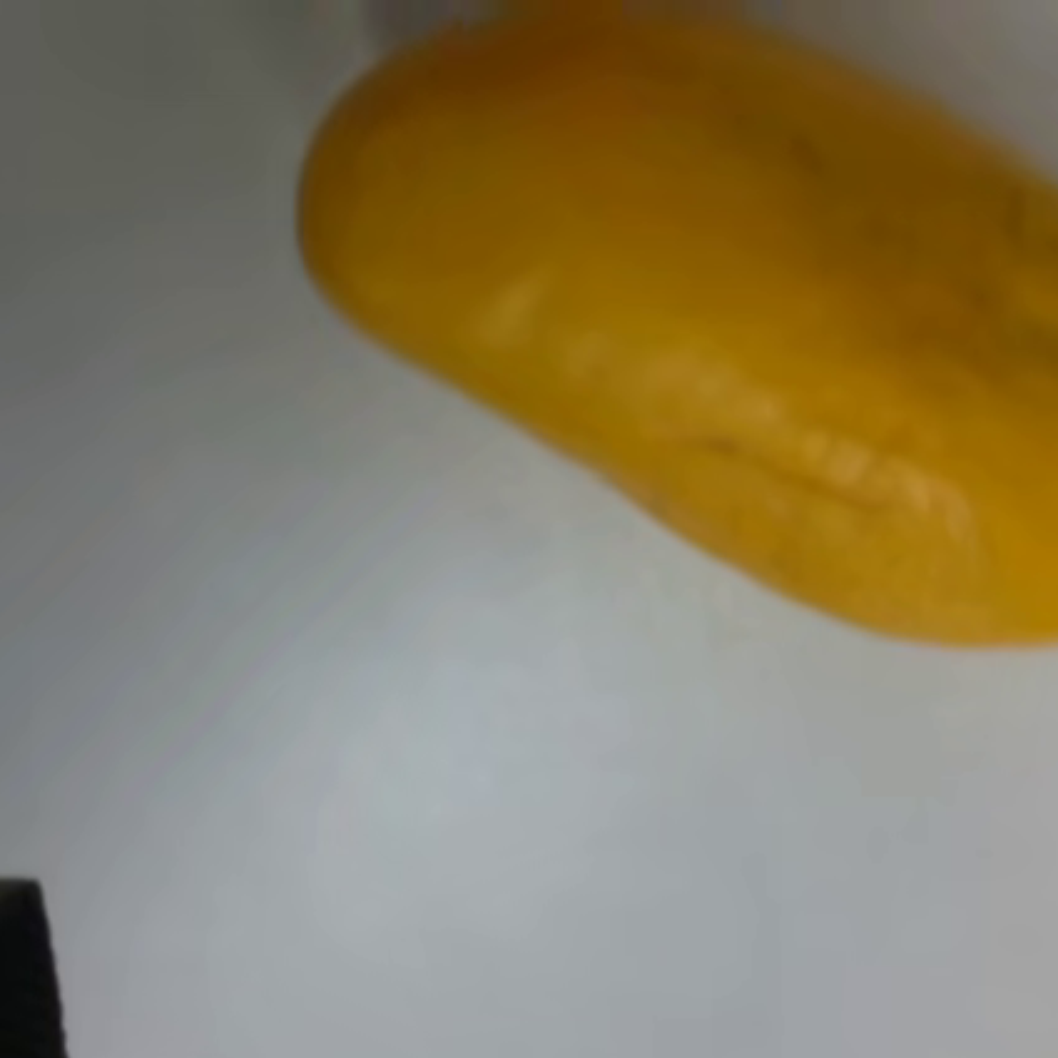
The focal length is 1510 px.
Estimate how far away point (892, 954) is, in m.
0.255
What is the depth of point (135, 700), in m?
0.234
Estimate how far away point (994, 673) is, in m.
0.233
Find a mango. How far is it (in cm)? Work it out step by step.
Location: (772, 352)
Edge pixels: (657, 513), (913, 100)
Span in the image = √((913 − 657)² + (513 − 100)²) = 486 px
Physical span ≈ 5.7 cm
Depth = focal length × physical span / span in the image = 1510 × 5.7 / 486 = 17.7 cm
